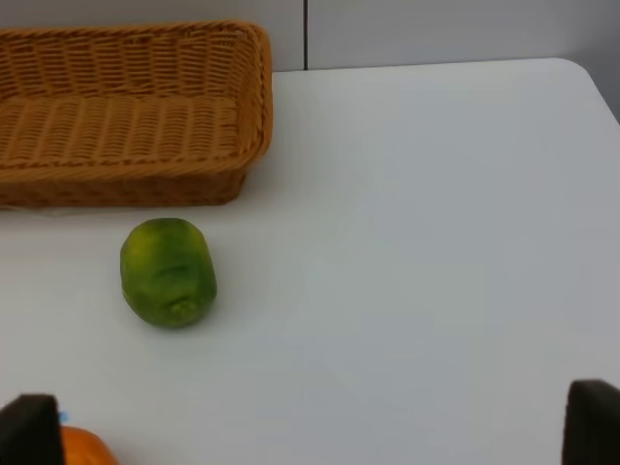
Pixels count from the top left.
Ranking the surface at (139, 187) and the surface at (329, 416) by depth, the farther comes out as the surface at (139, 187).
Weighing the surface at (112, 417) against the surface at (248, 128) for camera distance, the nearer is the surface at (112, 417).
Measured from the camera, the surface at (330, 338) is 44.4 cm away.
